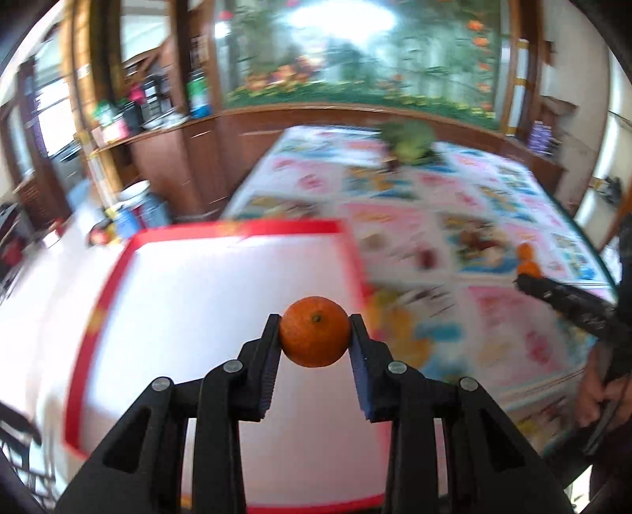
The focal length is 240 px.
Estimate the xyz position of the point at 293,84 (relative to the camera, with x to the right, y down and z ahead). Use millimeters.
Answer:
(-107, -922, 1030)

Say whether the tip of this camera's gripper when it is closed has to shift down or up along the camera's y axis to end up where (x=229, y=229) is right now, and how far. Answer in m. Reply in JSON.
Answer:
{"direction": "up", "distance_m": 0.068}

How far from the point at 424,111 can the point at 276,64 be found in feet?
2.741

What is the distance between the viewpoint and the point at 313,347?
9.3 centimetres

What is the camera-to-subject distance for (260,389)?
66 mm

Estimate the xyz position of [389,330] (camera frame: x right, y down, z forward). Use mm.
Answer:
(66, 60, 198)

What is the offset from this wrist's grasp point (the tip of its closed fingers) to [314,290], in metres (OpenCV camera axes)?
(0.001, -0.008, 0.085)

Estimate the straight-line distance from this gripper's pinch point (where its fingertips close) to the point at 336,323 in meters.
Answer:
0.036

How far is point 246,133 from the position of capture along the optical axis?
1186 millimetres

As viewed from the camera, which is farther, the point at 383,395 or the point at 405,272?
the point at 405,272

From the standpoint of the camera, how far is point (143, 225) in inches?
50.57

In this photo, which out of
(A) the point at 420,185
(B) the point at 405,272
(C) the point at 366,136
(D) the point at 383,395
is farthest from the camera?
(C) the point at 366,136

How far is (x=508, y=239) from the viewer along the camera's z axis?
287mm

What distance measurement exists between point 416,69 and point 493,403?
58.22 inches

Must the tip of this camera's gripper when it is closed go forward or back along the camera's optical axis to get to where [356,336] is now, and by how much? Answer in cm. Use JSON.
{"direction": "back", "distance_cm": 3.8}

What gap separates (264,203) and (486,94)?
1548 mm

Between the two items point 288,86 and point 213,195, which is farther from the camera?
point 213,195

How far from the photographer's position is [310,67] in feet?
3.159

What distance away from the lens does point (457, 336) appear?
0.188m

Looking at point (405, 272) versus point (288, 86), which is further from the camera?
point (288, 86)

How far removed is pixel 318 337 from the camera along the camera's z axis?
93mm

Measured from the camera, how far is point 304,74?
39.12 inches

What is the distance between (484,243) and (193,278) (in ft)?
1.197

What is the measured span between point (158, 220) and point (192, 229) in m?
1.344

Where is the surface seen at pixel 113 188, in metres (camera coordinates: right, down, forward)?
(-1.513, -0.549, 1.318)

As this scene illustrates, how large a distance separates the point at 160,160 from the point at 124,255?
1302mm

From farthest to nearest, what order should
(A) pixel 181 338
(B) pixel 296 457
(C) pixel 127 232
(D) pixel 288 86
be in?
1. (C) pixel 127 232
2. (D) pixel 288 86
3. (A) pixel 181 338
4. (B) pixel 296 457
